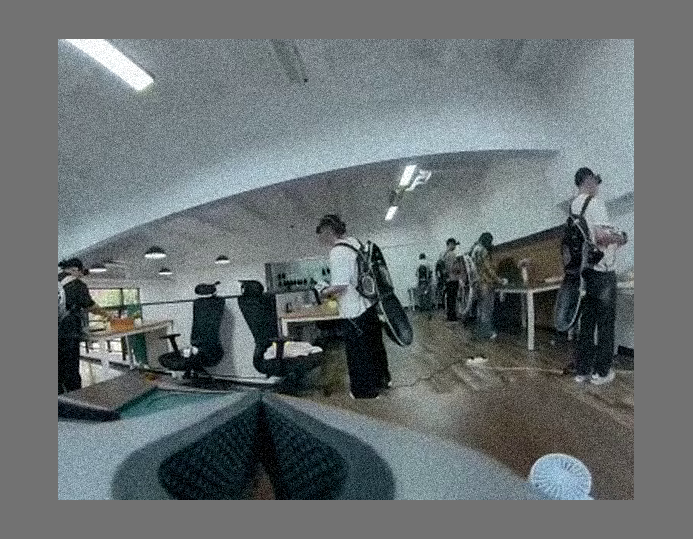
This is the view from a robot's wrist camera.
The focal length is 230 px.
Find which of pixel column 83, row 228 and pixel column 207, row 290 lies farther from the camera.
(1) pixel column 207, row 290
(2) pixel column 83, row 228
(2)
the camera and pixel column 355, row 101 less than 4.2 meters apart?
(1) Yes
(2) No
(1)
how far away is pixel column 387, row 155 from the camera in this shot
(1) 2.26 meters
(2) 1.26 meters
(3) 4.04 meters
(1)
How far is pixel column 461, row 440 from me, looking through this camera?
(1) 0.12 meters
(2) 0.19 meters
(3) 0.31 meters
(3)
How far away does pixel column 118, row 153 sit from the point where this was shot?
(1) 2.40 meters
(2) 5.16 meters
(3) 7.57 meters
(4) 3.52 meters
(1)
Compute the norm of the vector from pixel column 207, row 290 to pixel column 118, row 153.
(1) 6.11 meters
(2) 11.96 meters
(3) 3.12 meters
(3)
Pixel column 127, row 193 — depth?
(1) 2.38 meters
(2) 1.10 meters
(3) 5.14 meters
(1)
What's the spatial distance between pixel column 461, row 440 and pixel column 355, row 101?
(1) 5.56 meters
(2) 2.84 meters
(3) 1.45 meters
(2)
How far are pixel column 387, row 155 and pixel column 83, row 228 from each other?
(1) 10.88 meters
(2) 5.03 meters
(2)
